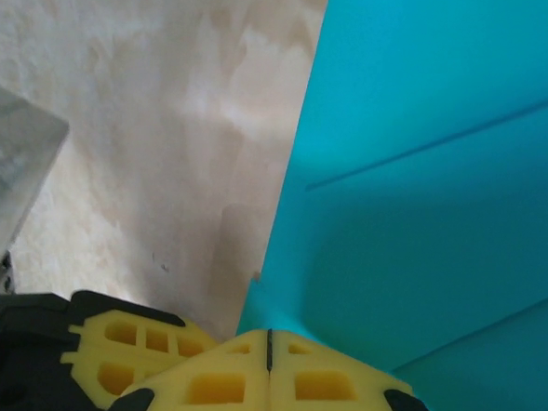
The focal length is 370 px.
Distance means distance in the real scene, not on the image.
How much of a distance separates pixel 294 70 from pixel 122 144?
0.348 ft

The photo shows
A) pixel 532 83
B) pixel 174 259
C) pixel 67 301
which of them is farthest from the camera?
pixel 174 259

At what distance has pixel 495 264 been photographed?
0.235 feet

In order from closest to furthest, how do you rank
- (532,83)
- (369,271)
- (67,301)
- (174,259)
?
1. (532,83)
2. (369,271)
3. (67,301)
4. (174,259)

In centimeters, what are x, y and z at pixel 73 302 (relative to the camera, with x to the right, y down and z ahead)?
(-6.3, 3.0, 11.2)

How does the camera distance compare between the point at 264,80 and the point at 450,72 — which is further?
the point at 264,80

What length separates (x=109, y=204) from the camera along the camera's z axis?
19.1 centimetres

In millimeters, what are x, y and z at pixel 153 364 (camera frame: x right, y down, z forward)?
(-35, 47, 106)

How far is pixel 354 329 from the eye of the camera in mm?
94

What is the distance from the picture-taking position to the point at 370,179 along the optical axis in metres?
0.087

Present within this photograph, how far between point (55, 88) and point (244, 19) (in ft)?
0.542

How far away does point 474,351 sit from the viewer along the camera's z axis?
0.249 feet

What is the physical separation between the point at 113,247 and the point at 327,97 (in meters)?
0.152

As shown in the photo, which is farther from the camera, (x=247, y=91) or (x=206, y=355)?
(x=247, y=91)

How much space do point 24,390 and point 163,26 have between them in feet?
0.408

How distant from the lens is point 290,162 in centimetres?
10.4

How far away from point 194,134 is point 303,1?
0.059 meters

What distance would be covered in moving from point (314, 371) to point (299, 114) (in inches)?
2.56

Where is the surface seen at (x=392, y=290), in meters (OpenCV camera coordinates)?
(0.028, 0.020, 0.086)

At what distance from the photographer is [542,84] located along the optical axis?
6.4 cm

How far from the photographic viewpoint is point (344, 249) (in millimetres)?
94

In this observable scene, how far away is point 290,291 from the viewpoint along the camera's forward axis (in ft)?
0.355

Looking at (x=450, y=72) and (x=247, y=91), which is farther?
(x=247, y=91)
